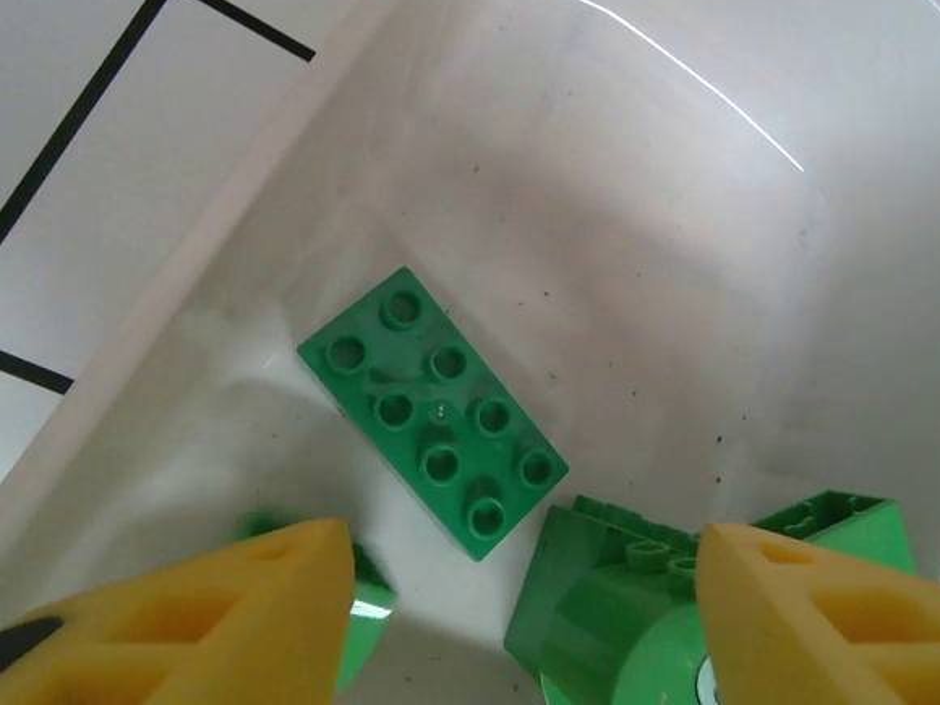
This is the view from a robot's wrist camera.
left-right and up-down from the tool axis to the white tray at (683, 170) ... Right 0.050 m, up 0.025 m
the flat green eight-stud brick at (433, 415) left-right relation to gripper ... Left
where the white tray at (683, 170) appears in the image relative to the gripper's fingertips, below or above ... Above
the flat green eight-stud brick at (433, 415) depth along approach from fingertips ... 0.051 m
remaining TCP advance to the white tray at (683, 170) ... 0.132 m
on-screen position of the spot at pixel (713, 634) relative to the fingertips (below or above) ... Below
